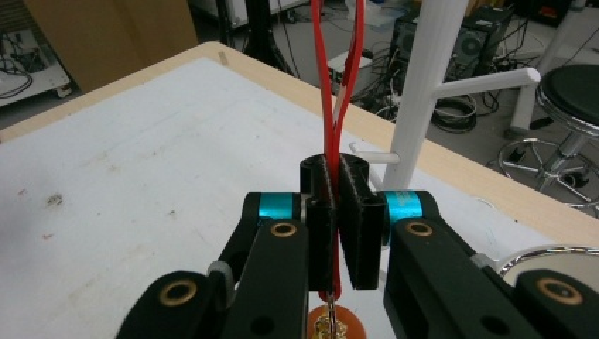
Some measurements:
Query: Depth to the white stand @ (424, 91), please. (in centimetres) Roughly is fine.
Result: 17 centimeters
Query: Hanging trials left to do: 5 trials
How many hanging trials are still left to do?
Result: There are 5 trials left to do.
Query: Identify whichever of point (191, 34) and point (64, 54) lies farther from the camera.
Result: point (191, 34)
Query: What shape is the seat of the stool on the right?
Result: The stool's seat is round.
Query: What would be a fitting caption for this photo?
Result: A black robotic gripper holds a looped red ribbon above a white-topped table beside a white stand.
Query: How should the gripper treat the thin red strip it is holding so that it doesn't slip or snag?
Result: It should keep a firm, steady grip and move slowly, keeping the strip clear of the white stand's pegs unless it is being hung there.
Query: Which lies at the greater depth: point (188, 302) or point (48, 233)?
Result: point (48, 233)
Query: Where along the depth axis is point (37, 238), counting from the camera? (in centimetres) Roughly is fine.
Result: 34 centimeters
